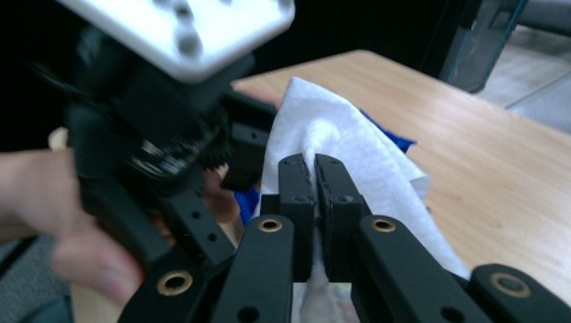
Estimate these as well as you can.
Nearer to camera: the spot at pixel (443,285), or the spot at pixel (129,245)?
=> the spot at pixel (443,285)
Nearer to camera: the spot at pixel (493,62), or the spot at pixel (538,294)?
=> the spot at pixel (538,294)
Nearer to camera: the spot at pixel (516,53), or the spot at pixel (234,39)?
=> the spot at pixel (234,39)
What is the distance between the camera and the spot at pixel (111,148)? Spell it out.
=> eight centimetres
How much is the distance from the spot at pixel (493,62) to the spot at pixel (538,294)? Spell it out.
=> two hundred eleven centimetres
Checking: how far is the spot at pixel (111,148) from the spot at pixel (129,245)? Spell it out.
=> three centimetres
